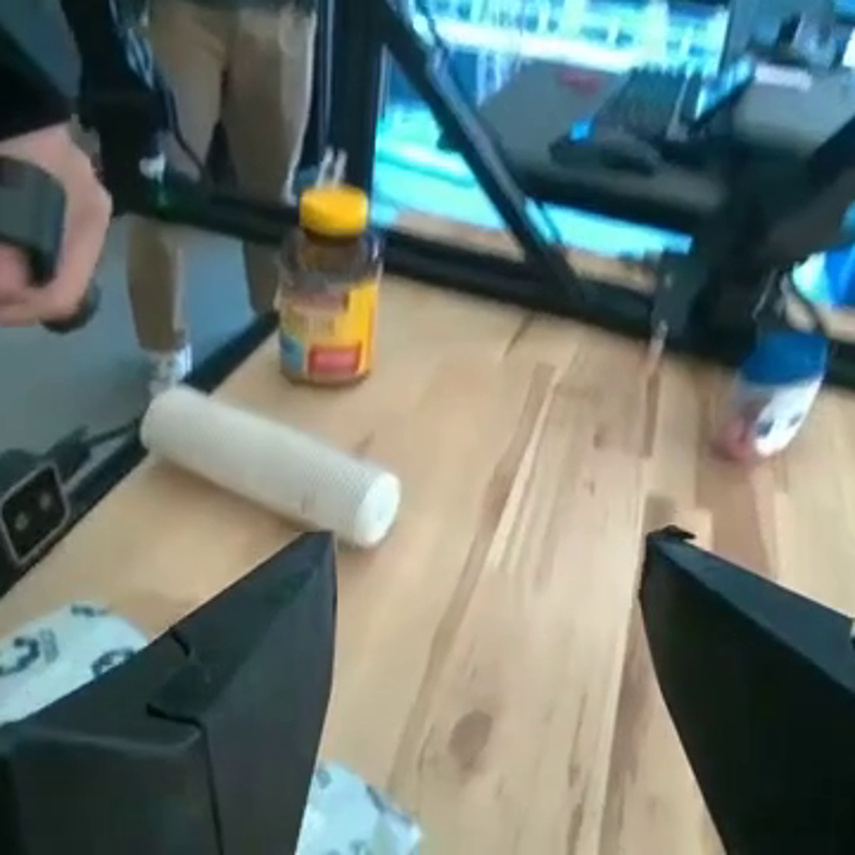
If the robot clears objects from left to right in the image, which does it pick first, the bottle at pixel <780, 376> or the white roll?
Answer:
The white roll.
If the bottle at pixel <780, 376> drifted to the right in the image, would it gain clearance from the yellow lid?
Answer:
Yes.
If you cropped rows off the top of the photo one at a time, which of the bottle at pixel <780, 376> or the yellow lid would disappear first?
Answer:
The yellow lid.
